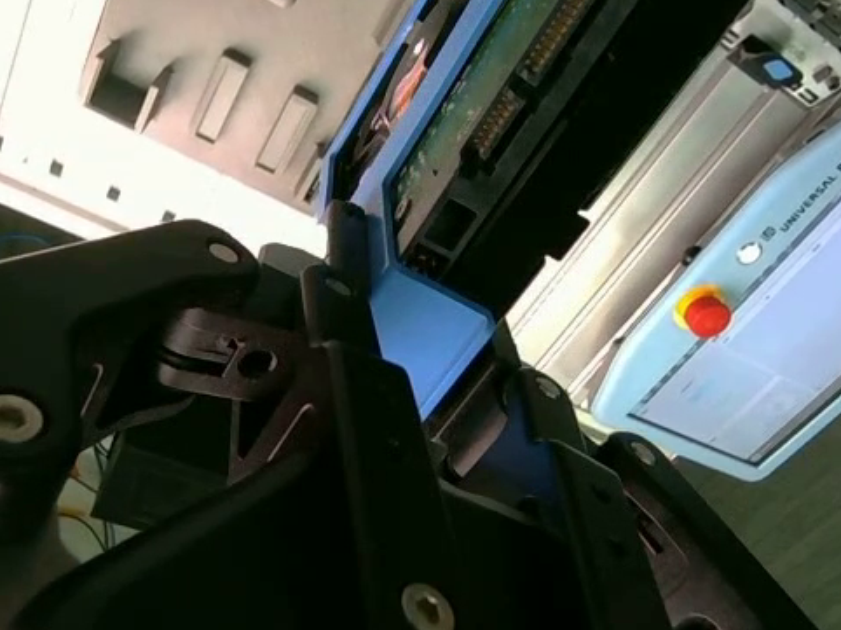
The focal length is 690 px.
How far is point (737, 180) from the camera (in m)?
0.49
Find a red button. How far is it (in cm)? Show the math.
Position in the image: (709, 316)
Opposite edges: (692, 301), (722, 331)
Apparent span = √((722 − 692)² + (331 − 301)²) = 42 px
Actual span ≈ 2.9 cm
Depth = focal length × actual span ÷ apparent span = 690 × 2.9 ÷ 42 = 47.6 cm
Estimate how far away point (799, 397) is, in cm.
57.3
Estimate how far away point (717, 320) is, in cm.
47.9
